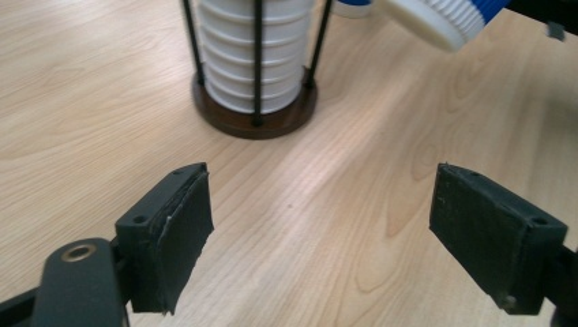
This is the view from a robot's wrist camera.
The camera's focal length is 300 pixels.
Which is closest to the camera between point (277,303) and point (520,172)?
point (277,303)
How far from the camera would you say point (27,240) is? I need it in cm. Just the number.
16.9
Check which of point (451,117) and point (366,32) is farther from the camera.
point (366,32)
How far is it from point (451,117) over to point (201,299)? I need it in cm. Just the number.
25.9
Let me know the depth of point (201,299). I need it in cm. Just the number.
16.2
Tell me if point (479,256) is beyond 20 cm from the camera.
no
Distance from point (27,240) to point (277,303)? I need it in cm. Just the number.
14.8
